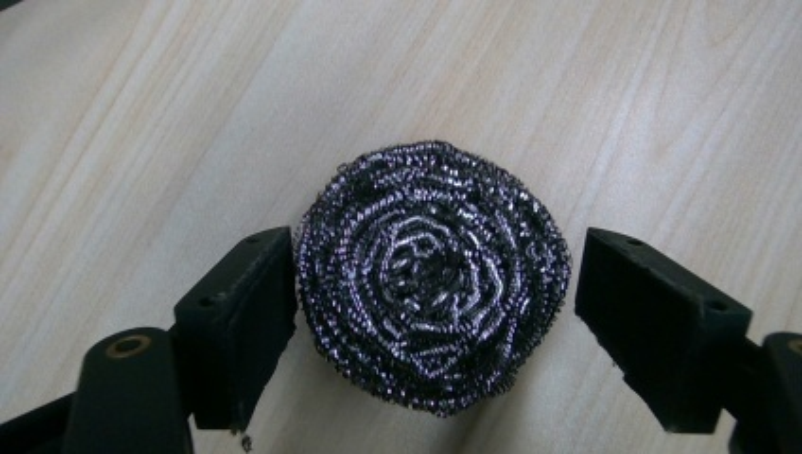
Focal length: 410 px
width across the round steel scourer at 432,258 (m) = 0.054
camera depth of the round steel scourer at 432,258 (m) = 0.081
